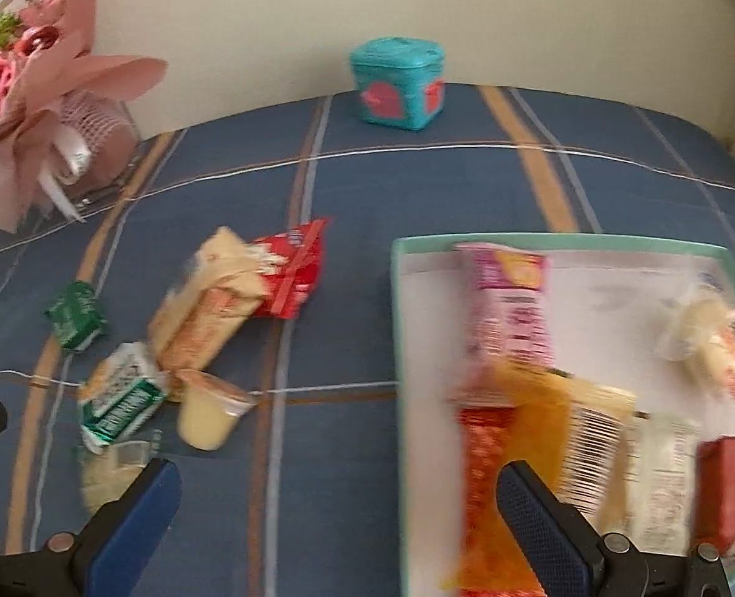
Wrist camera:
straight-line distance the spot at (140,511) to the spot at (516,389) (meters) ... 0.16
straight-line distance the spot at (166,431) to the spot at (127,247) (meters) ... 0.20
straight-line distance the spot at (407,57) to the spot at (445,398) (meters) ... 0.30
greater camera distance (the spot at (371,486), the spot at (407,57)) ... spot at (407,57)
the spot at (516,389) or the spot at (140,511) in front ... spot at (140,511)
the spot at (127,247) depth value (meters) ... 0.31
